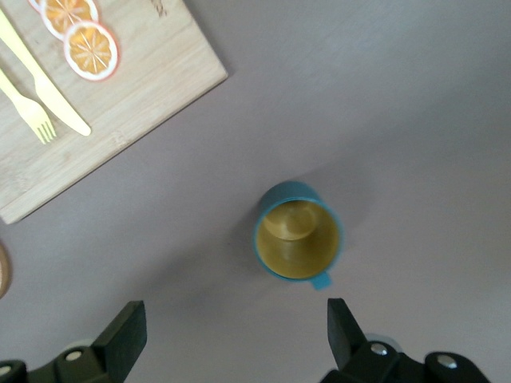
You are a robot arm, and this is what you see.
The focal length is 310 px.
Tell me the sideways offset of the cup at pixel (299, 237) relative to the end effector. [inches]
right: 2.4 in
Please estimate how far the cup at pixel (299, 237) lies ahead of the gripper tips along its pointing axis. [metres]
0.194 m
